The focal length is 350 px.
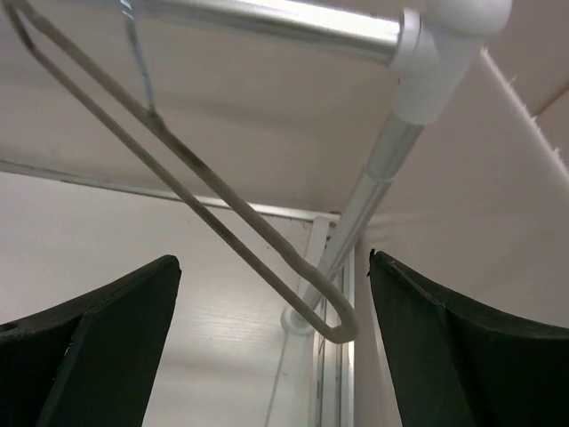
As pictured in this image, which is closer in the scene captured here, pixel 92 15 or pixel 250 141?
pixel 92 15

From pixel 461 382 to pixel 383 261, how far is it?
0.06 meters

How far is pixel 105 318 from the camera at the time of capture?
0.09 meters

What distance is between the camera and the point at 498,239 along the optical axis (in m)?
0.27

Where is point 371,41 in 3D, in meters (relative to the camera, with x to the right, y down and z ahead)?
(0.035, -0.072, 0.144)

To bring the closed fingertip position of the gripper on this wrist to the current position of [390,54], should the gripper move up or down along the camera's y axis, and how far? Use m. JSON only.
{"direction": "up", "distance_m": 0.086}

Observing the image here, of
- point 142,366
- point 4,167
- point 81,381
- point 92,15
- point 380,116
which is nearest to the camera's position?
point 81,381

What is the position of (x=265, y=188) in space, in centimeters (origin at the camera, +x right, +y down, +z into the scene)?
(-3.7, -5.0, 62.7)

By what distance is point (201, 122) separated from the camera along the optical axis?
0.51 metres

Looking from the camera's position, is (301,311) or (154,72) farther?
(301,311)

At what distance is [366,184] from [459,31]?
104 millimetres

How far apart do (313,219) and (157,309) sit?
0.55 meters

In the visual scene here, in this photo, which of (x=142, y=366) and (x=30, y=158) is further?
(x=30, y=158)

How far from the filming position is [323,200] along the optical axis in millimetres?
644

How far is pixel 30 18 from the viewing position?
1.299ft

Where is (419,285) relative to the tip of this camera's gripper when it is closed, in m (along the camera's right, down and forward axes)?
(0.044, 0.001, -0.047)

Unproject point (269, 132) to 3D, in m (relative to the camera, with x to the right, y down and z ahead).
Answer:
(-0.024, -0.122, 0.511)

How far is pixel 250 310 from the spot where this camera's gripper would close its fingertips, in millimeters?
440

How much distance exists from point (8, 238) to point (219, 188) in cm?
34.4

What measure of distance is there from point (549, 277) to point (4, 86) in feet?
2.16

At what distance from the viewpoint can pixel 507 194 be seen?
263mm

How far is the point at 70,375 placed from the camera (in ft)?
0.24

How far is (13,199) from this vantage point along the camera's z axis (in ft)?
1.94

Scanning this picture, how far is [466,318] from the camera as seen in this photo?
3.00 inches

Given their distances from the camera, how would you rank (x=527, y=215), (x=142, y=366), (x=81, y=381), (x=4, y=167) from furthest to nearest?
1. (x=4, y=167)
2. (x=527, y=215)
3. (x=142, y=366)
4. (x=81, y=381)

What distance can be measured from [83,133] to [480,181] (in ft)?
1.83

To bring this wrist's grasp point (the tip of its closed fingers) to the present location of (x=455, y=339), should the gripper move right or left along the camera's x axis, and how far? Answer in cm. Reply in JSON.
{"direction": "right", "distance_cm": 4.1}
